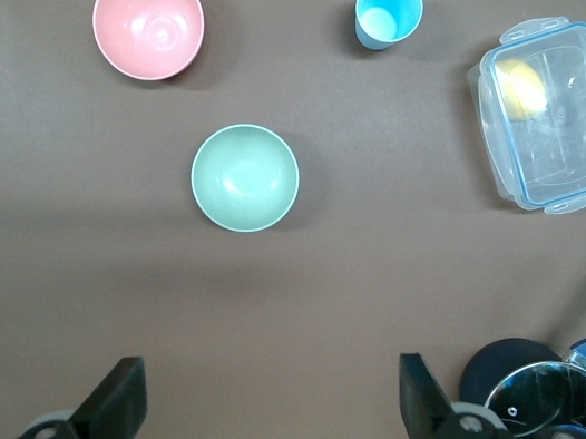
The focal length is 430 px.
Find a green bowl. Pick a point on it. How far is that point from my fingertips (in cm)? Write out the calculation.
Where the fingertips would meet: pixel (274, 360), depth ≈ 16.4 cm
Green bowl: pixel (244, 173), depth ≈ 57.0 cm
Forward = object depth − fingertip depth = 57.0 − 16.4 = 40.6 cm
Right of the fingertips ≈ -6.6 cm
Down from the fingertips ≈ -10.0 cm
Total distance = √(forward² + right² + down²) = √(40.6² + (-6.6)² + (-10.0)²) = 42.3 cm
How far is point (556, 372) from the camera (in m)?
0.551
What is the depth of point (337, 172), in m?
0.589
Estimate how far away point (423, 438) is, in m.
0.117
